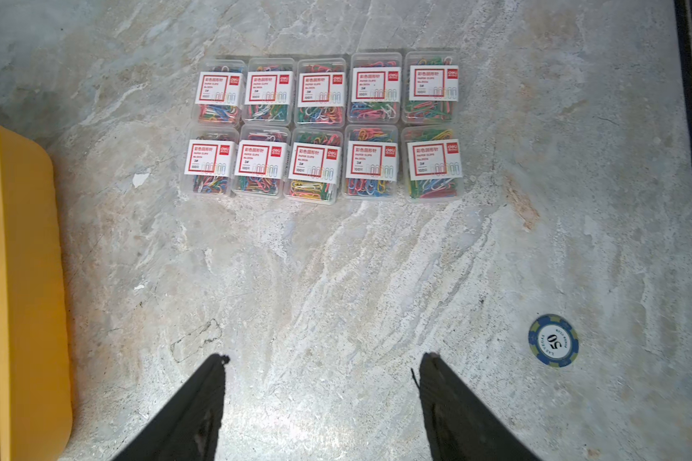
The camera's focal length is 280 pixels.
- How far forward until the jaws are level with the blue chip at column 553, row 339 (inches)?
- 4.6in
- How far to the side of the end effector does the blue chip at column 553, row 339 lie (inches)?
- 8.3in right
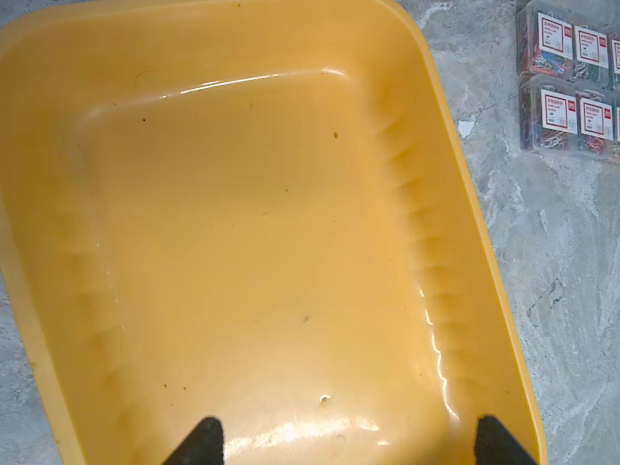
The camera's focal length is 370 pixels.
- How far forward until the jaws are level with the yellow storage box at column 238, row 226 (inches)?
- 6.6in
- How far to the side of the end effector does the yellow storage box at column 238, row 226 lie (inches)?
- 3.0in left
